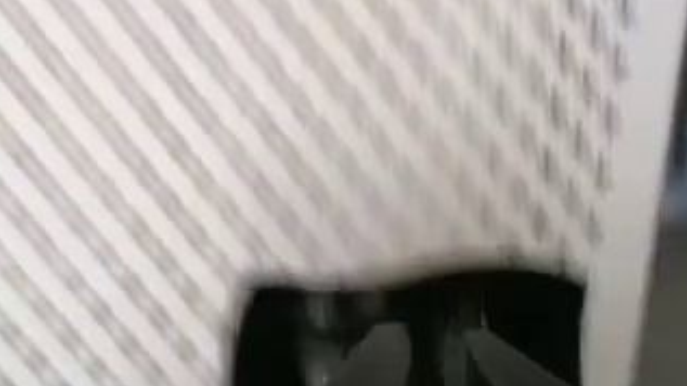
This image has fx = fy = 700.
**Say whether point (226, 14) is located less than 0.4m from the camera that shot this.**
yes

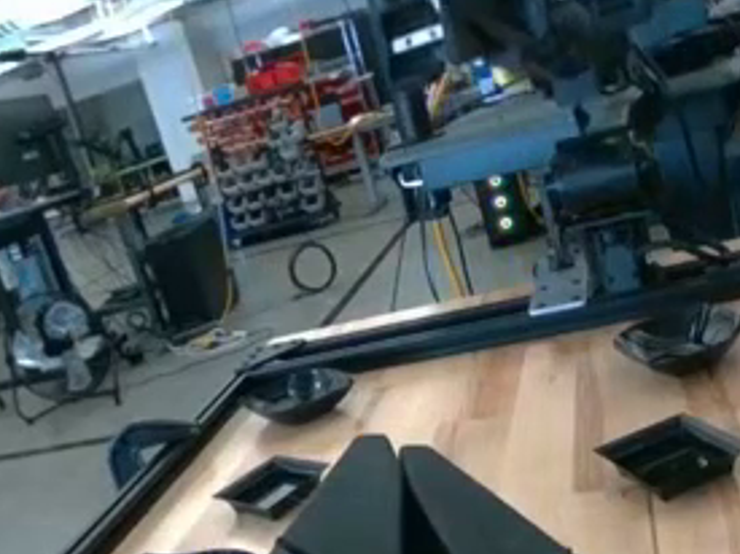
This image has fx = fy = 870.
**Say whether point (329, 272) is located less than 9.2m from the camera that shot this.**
yes

